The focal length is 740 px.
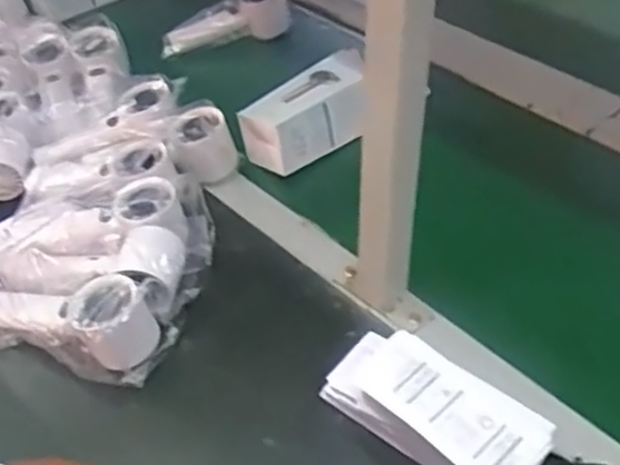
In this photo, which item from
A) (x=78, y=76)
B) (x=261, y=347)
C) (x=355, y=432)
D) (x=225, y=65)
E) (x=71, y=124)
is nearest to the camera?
(x=355, y=432)

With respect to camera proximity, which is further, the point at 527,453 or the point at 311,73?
the point at 311,73

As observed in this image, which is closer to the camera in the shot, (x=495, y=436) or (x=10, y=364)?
(x=495, y=436)

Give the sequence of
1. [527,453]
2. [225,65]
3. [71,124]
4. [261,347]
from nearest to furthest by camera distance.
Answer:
[527,453], [261,347], [71,124], [225,65]

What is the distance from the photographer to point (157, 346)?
0.60 meters

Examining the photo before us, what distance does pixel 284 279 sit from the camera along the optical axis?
65.2 cm

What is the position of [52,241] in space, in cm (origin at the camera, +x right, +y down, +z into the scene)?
(-22.5, 0.8, 64.4)

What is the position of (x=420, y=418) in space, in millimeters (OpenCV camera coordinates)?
(73, 124, 494)

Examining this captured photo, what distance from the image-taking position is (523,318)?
696 millimetres

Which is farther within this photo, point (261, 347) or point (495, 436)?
point (261, 347)

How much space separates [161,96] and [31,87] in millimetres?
147

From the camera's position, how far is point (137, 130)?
74.2 centimetres

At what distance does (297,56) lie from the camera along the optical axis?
1014 mm

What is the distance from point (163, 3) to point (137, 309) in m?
0.71

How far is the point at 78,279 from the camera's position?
61.2cm

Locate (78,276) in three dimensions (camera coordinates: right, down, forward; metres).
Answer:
(-0.194, 0.037, 0.617)

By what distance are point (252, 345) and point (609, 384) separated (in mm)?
329

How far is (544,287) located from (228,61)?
1.714 ft

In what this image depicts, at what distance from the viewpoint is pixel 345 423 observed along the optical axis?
556 mm

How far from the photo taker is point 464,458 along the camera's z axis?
1.557 feet

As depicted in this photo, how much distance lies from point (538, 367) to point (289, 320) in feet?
0.81

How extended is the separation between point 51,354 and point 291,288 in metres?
0.21

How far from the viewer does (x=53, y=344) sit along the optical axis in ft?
1.98
